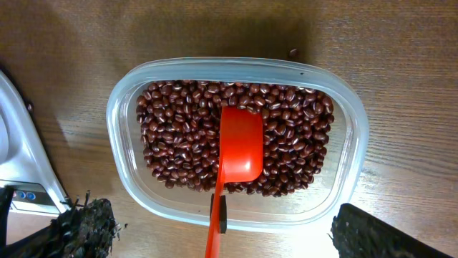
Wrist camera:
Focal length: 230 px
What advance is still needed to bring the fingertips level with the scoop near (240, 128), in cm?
Approximately 6.8 centimetres.

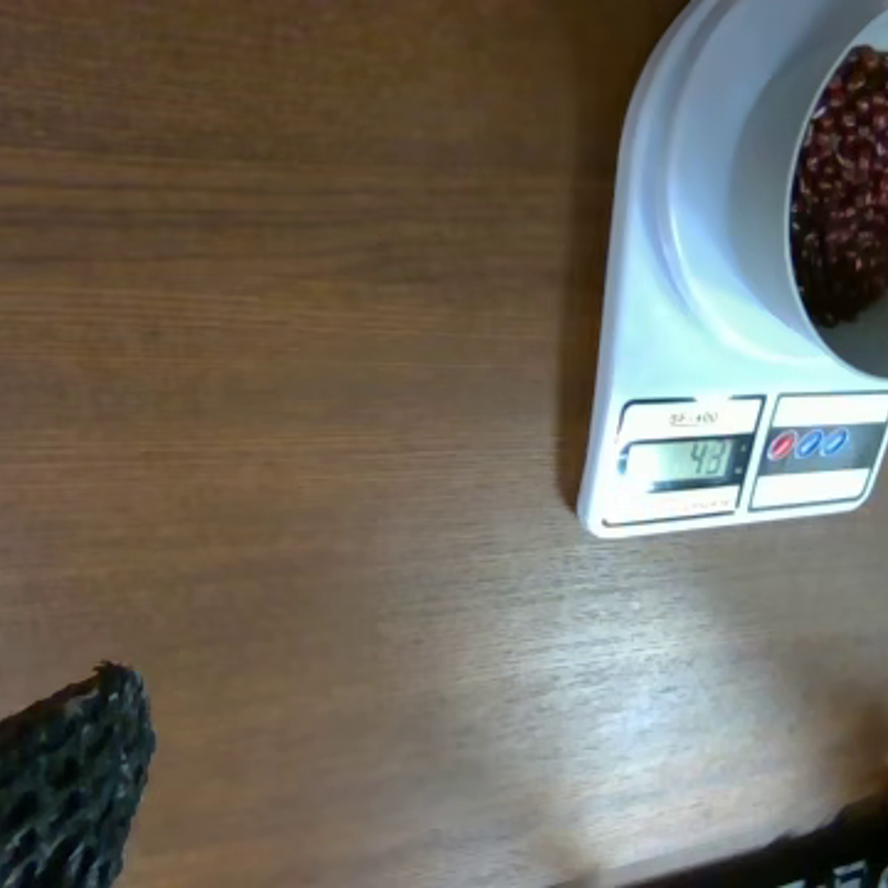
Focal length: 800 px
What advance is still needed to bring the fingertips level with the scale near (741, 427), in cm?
Approximately 23.0 centimetres.

